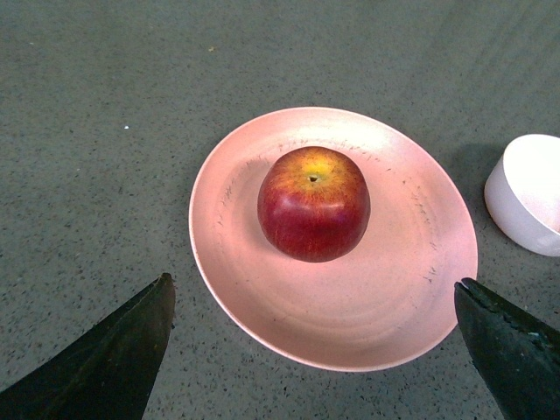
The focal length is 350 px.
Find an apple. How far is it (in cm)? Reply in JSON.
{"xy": [312, 216], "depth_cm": 21.4}
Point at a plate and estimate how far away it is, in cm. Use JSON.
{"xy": [385, 297], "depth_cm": 25.9}
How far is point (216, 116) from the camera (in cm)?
33.7
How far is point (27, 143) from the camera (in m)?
0.293
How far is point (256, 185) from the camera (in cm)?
29.6
